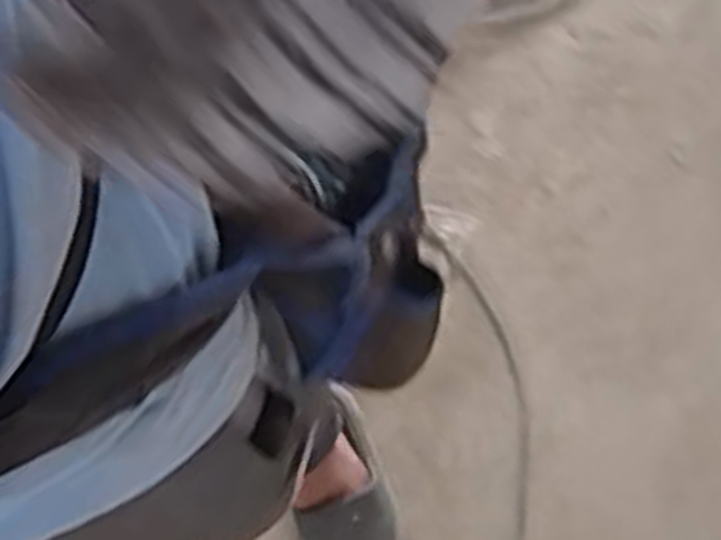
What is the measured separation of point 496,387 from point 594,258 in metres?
0.210

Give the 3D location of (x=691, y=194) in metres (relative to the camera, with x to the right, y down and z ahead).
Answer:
(0.421, -0.097, 1.384)

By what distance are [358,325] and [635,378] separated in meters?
0.804

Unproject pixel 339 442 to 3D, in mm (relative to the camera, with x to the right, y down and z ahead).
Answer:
(-24, 209, 1349)

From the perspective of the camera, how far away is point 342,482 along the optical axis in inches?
51.47

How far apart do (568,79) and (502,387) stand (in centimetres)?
41.6

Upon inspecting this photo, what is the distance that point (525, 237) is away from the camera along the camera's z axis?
141.2 cm

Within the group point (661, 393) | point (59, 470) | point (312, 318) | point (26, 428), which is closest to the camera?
point (26, 428)

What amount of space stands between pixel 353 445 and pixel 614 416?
12.57 inches

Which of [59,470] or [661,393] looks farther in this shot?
[661,393]

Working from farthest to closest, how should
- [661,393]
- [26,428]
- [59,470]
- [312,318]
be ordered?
1. [661,393]
2. [312,318]
3. [59,470]
4. [26,428]

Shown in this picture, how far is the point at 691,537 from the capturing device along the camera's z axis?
1266 millimetres

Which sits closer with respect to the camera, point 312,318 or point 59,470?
point 59,470

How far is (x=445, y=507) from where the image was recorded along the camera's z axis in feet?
4.397

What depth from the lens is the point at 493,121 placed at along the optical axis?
145.5 cm

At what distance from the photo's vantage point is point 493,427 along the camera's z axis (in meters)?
1.345

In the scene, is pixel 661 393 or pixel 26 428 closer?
pixel 26 428

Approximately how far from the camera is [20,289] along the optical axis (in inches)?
15.02

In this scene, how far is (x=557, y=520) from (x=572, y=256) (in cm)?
33.2

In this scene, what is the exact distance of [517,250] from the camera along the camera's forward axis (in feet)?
4.641

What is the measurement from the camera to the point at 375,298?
60.2 cm

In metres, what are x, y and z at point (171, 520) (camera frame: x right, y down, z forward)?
(-0.093, 0.124, 0.560)

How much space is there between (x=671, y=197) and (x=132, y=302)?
1056mm
